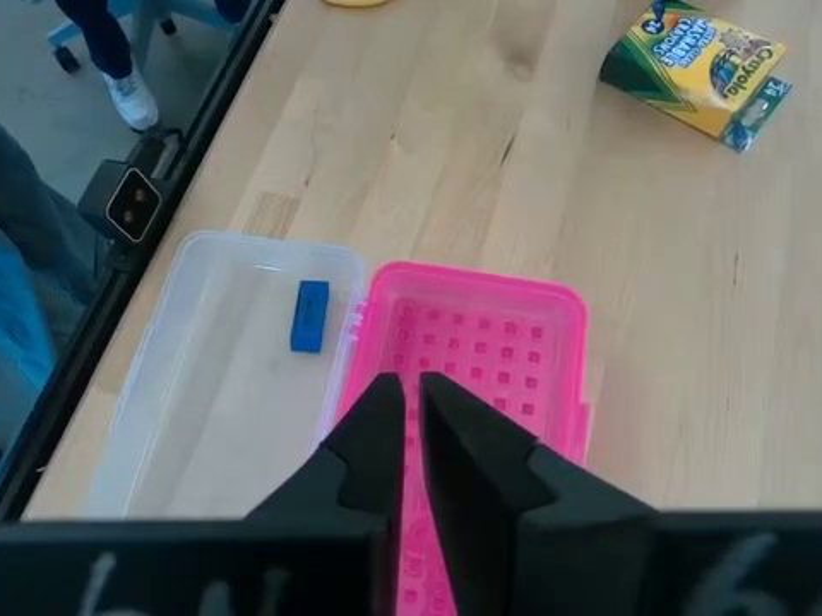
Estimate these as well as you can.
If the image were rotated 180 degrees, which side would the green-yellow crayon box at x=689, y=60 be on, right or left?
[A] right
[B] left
[B] left
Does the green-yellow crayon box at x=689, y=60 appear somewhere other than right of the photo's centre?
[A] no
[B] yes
[A] no
